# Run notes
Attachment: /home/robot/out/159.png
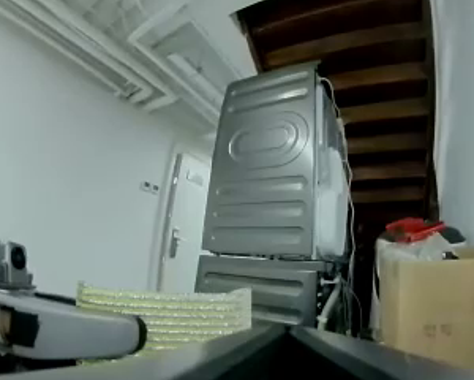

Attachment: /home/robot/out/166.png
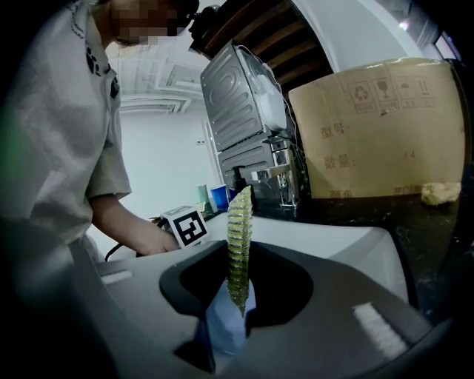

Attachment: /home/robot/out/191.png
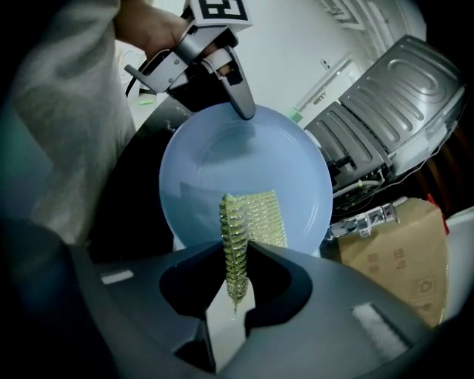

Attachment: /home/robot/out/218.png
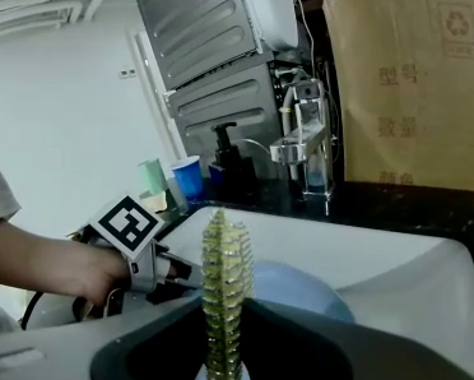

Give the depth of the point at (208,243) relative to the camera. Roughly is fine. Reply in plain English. The depth is 0.1 m.
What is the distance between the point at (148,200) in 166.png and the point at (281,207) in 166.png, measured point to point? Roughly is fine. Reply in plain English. About 2.2 m apart.
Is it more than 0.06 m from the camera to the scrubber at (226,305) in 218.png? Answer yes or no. yes
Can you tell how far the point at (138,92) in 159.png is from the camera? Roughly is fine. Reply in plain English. I'd say 2.2 m.
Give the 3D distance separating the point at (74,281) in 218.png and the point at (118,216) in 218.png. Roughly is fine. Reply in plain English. Roughly 0.1 m.
